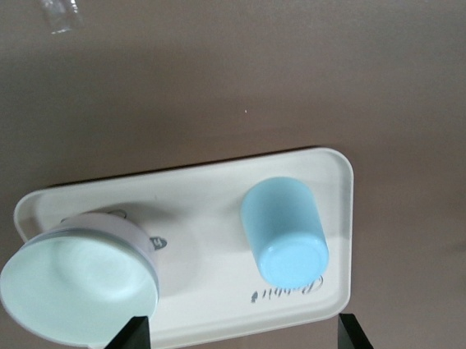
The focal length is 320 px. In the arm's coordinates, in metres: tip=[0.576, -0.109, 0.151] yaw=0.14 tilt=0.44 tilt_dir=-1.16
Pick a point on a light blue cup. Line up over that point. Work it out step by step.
Light blue cup: pixel (280, 218)
Where the gripper would land: (233, 186)
Gap right in the image ≈ 0.035 m
Gap up in the image ≈ -0.002 m
Image right, in the arm's axes = (cos(yaw), sin(yaw)) = (cos(0.14), sin(0.14)) = (0.990, 0.140)
Image up, in the arm's axes = (-sin(yaw), cos(yaw)) = (-0.140, 0.990)
Move = gap right × image right + gap up × image up = 0.035 × (0.990, 0.140) + (-0.002) × (-0.140, 0.990) = (0.035, 0.003) m
Goal = tip + move = (0.576, -0.109) + (0.035, 0.003) = (0.611, -0.106) m
Distance to move = √(0.035² + 0.003²) = 0.035 m
Already lined up (within 0.02 m)? 0.035 ≥ 0.02, so no
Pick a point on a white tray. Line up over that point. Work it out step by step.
White tray: pixel (216, 297)
Where the gripper would land: (233, 186)
Gap right in the image ≈ -0.028 m
Gap up in the image ≈ -0.137 m
Image right, in the arm's axes = (cos(yaw), sin(yaw)) = (cos(0.14), sin(0.14)) = (0.990, 0.140)
Image up, in the arm's axes = (-sin(yaw), cos(yaw)) = (-0.140, 0.990)
Move = gap right × image right + gap up × image up = -0.028 × (0.990, 0.140) + (-0.137) × (-0.140, 0.990) = (-0.009, -0.140) m
Goal = tip + move = (0.576, -0.109) + (-0.009, -0.140) = (0.567, -0.249) m
Distance to move = √((-0.009)² + (-0.140)²) = 0.140 m
Already lined up (within 0.02 m)? 0.140 ≥ 0.02, so no
